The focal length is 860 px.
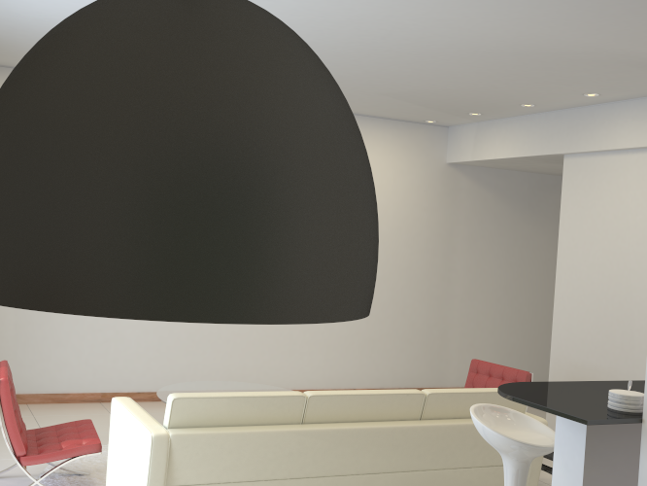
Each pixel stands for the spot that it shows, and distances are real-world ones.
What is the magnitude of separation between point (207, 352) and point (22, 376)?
1.85 m

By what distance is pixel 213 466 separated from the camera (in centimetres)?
457

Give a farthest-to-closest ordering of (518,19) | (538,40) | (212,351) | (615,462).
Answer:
(212,351) → (538,40) → (518,19) → (615,462)

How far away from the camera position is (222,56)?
103cm

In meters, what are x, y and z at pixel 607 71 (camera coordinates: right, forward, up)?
(2.15, 6.54, 1.30)

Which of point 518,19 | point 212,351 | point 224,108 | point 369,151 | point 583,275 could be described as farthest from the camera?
point 369,151

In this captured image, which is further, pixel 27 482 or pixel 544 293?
pixel 544 293

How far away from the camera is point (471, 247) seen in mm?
10395

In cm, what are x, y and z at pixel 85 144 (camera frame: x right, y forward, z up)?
(-27, 97, 11)

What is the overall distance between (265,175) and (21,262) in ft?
0.98

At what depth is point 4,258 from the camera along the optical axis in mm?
997

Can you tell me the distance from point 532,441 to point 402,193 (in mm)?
5993

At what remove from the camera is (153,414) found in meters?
8.17

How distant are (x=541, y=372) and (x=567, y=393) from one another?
296 inches

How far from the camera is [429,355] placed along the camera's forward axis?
1020 cm

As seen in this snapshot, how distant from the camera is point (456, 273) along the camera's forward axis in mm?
10318

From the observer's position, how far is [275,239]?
1.00 metres

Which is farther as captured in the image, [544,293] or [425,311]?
[544,293]

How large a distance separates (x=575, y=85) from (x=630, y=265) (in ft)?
5.59

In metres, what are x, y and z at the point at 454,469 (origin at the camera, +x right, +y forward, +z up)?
(0.80, 5.27, -1.38)

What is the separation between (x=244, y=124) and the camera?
1.00 metres

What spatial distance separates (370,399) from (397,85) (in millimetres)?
3574

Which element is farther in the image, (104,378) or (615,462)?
(104,378)
